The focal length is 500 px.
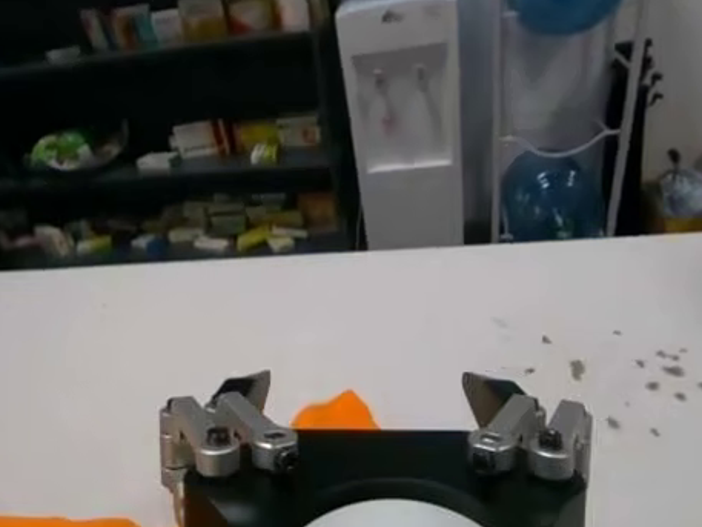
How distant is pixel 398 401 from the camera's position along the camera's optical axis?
322 millimetres

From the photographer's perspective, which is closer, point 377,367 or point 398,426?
point 398,426

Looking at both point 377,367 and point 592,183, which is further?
point 592,183

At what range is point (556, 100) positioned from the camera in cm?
163.4

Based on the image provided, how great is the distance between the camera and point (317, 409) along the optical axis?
0.32 metres

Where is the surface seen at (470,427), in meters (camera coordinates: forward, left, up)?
(0.298, -0.071, -0.097)

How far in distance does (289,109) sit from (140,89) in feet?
1.80

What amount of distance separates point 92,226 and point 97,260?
0.20 meters

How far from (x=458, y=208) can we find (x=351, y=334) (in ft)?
3.88

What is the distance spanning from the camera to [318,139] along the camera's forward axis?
65.64 inches

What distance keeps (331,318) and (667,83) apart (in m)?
1.64

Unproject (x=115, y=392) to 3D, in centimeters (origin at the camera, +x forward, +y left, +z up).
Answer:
(36.6, 17.3, -9.5)

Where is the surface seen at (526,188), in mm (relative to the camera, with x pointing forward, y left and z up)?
(1520, -527, 226)

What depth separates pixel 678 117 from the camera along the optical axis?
1607 millimetres

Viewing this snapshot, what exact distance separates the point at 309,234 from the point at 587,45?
107.7cm

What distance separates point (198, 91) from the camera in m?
1.75

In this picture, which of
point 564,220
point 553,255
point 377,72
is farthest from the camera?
point 564,220

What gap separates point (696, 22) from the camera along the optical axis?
145.7 cm

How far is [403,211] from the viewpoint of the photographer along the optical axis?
59.58 inches

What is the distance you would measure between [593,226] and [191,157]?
51.99 inches

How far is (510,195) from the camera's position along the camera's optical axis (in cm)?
154.6

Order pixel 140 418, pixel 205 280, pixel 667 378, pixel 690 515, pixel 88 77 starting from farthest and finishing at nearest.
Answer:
pixel 88 77, pixel 205 280, pixel 140 418, pixel 667 378, pixel 690 515

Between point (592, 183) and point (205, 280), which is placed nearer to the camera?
point (205, 280)
